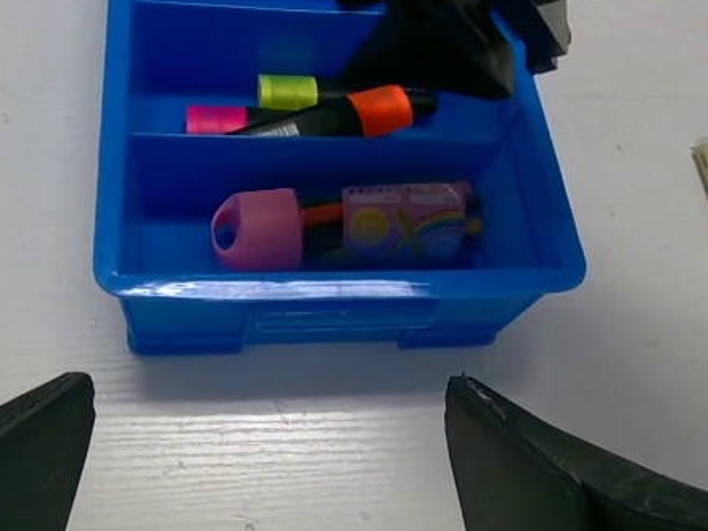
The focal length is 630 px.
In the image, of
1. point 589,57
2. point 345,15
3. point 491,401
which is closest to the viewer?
point 491,401

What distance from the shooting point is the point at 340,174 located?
0.323 m

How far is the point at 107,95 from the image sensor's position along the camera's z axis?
0.264 meters

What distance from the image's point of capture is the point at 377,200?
0.310 metres

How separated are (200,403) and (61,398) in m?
0.176

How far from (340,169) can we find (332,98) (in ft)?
0.211

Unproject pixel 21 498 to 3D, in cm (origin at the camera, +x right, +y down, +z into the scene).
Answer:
(-5.9, 4.1, 10.3)

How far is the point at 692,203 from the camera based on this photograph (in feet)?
1.367

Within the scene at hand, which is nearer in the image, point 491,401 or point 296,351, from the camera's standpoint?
point 491,401

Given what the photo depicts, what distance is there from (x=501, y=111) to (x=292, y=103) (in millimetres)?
115

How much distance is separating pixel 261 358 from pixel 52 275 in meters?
0.114

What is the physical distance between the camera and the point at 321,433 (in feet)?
0.986

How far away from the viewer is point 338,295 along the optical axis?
0.810 ft

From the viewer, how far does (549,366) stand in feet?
1.127

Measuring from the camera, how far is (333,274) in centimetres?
25.1

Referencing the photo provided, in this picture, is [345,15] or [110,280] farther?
[345,15]

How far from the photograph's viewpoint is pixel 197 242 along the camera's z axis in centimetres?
32.9

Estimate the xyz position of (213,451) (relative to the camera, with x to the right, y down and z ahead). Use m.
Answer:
(-0.066, 0.087, 0.286)

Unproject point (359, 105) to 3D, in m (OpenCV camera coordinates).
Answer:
(0.002, -0.086, 0.353)

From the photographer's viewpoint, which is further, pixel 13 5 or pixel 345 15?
pixel 13 5

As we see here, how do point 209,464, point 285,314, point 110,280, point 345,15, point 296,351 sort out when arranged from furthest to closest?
point 345,15 → point 296,351 → point 209,464 → point 285,314 → point 110,280

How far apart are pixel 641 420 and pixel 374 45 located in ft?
0.767

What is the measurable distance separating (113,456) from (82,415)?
0.156 m
